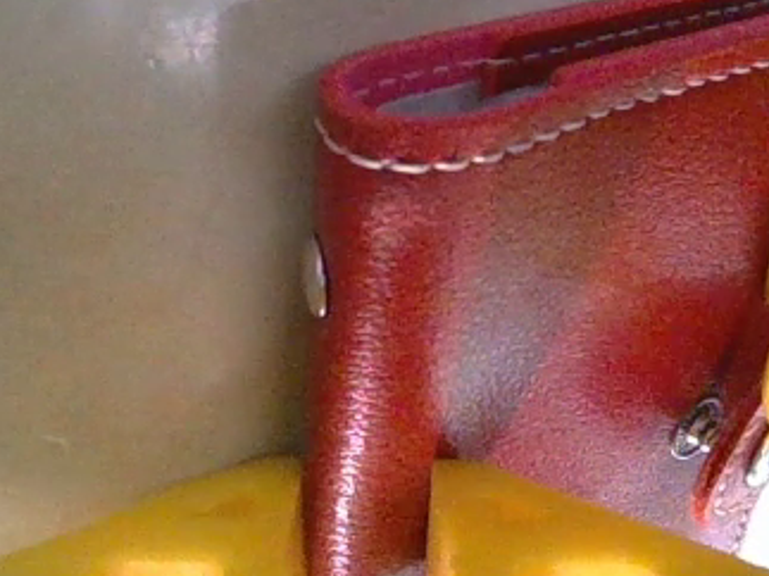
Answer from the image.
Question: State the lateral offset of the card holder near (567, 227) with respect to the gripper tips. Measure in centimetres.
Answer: right 1.6 cm

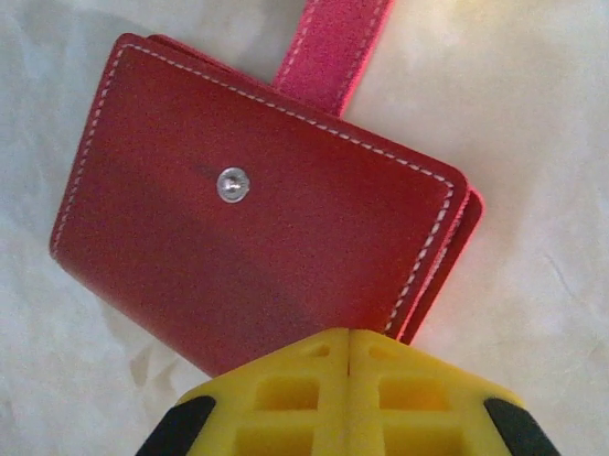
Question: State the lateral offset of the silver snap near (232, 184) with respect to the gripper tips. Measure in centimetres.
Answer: left 2.9 cm

